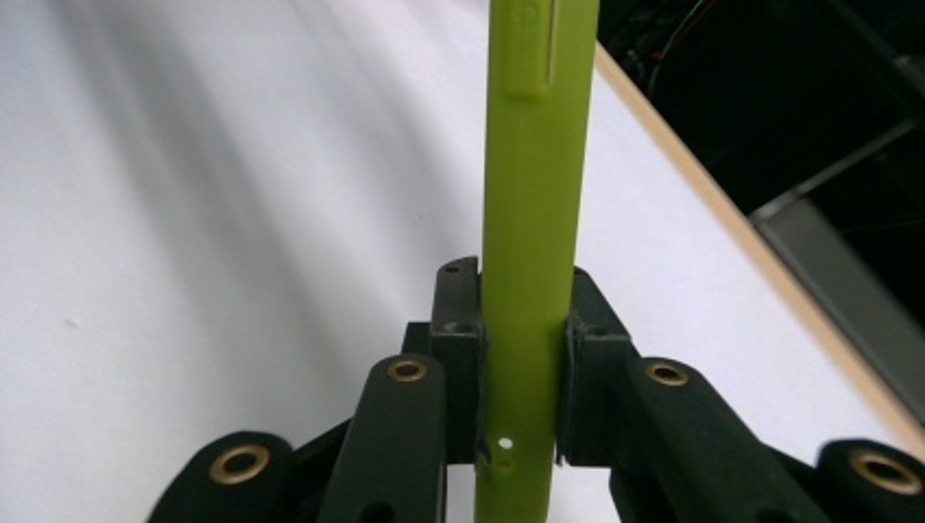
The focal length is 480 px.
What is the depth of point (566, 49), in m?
0.066
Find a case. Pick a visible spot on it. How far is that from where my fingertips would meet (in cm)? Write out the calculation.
Where the fingertips would meet: at (500, 289), depth ≈ 11.2 cm
Case: at (535, 219), depth ≈ 7.3 cm
Forward = object depth − fingertip depth = 7.3 − 11.2 = -3.9 cm
Right of the fingertips ≈ 0.2 cm
Down from the fingertips ≈ -1.3 cm
Total distance = √(forward² + right² + down²) = √((-3.9)² + 0.2² + (-1.3)²) = 4.1 cm
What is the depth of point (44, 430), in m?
0.116
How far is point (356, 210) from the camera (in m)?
0.195
